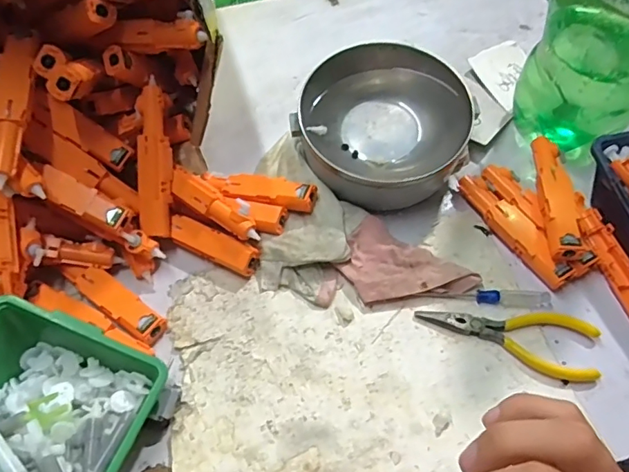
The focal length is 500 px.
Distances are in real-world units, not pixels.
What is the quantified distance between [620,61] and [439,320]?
282mm

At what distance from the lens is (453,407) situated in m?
0.35

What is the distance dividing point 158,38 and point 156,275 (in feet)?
0.60

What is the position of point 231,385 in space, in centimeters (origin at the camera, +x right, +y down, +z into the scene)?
(-6.0, 10.7, 35.9)

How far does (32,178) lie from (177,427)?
200 millimetres

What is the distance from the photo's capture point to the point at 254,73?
557mm

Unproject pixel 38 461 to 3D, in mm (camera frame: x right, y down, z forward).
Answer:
(-168, 137, 304)

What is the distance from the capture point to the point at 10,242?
357mm

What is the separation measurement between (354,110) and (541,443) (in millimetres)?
343

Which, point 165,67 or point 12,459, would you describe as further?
point 165,67

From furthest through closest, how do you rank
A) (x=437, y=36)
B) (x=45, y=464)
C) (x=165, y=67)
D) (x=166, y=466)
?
(x=437, y=36)
(x=165, y=67)
(x=166, y=466)
(x=45, y=464)

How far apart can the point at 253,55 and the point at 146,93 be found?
0.654ft

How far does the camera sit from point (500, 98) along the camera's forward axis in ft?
1.67

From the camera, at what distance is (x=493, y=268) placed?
1.333 feet

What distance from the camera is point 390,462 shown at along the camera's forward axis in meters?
0.33

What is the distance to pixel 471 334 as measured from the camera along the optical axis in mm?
372

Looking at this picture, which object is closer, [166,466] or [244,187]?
[166,466]

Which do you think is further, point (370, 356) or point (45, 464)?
point (370, 356)

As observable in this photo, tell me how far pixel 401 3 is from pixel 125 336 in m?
0.50

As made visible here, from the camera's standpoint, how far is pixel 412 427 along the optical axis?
13.38 inches

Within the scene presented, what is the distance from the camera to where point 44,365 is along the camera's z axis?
350mm

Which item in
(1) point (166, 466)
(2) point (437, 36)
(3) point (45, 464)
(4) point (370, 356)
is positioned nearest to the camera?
(3) point (45, 464)

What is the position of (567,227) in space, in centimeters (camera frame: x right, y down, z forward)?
(19.4, -0.7, 38.2)
